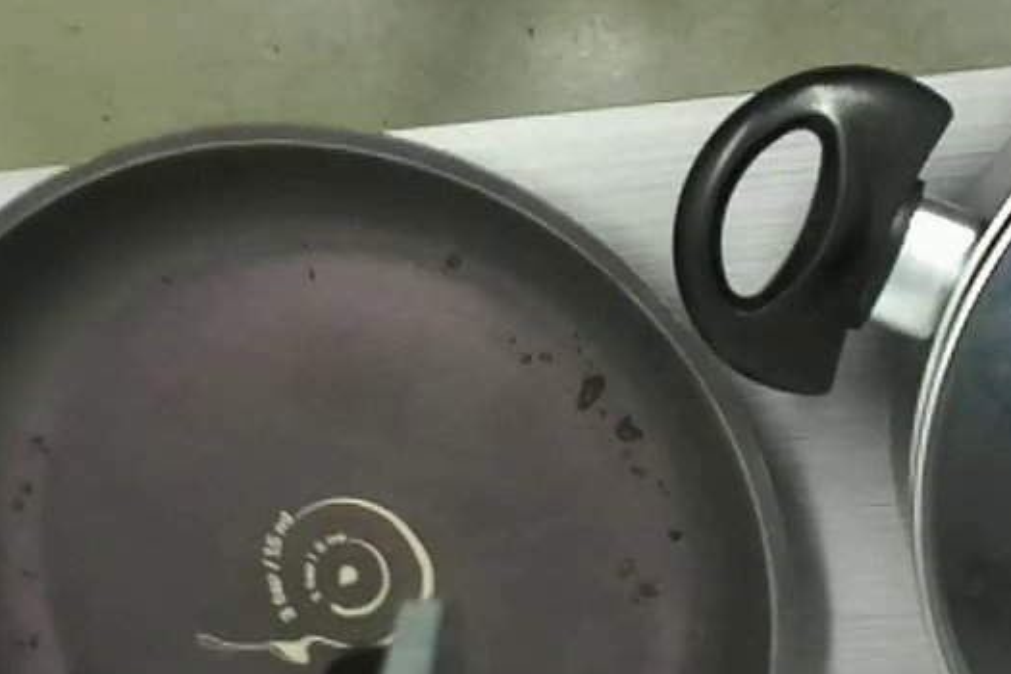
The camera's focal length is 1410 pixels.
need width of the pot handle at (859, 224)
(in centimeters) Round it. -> approx. 6 centimeters
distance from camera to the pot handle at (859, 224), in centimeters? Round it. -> approx. 35 centimeters
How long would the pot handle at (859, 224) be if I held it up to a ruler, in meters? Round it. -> approx. 0.08 meters
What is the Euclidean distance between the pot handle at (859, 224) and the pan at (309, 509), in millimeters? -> approx. 239 millimeters
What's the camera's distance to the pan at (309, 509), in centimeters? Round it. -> approx. 50 centimeters
